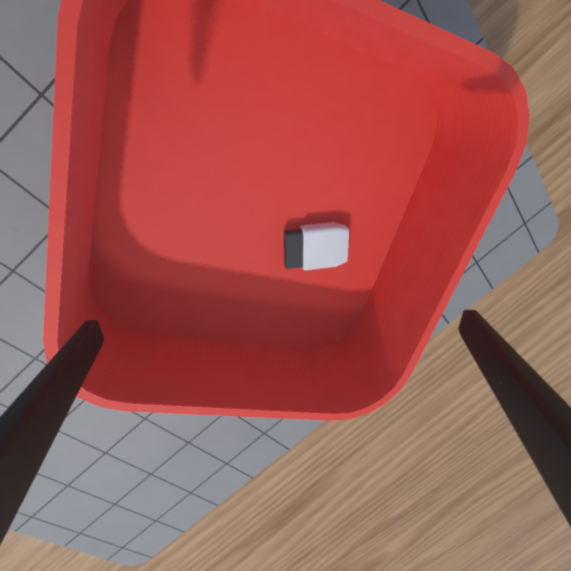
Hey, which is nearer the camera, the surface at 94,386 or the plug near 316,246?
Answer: The surface at 94,386.
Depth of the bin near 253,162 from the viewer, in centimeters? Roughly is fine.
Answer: Around 19 centimeters.
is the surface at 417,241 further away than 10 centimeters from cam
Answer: Yes.
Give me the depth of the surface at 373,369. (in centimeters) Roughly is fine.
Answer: Around 22 centimeters.
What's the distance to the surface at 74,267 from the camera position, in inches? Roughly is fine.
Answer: Around 6 inches.
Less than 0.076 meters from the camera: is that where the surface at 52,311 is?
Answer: No.
